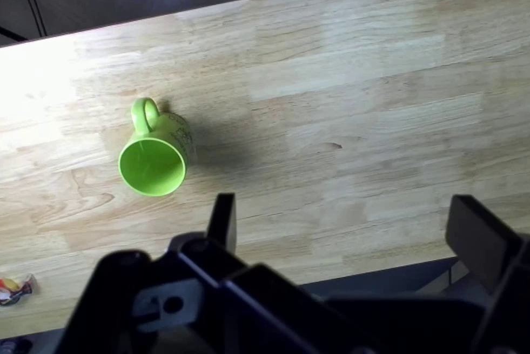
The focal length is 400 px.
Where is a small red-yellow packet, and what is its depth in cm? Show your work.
Location: (3, 290)
Endpoints: (7, 278), (9, 305)
Size in pixels = √((9 - 7)² + (305 - 278)²) = 27 px
Actual size ≈ 4.8 cm
Distance from the camera = focal length × actual size / size in pixels = 400 × 4.8 / 27 = 71.1 cm
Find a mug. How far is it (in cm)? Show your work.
Location: (153, 166)
Endpoints: (145, 195), (166, 111)
Size in pixels = √((166 - 145)² + (195 - 111)²) = 87 px
Actual size ≈ 12.3 cm
Distance from the camera = focal length × actual size / size in pixels = 400 × 12.3 / 87 = 56.6 cm
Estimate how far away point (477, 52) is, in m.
0.562
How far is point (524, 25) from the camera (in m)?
0.548
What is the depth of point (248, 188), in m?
0.645
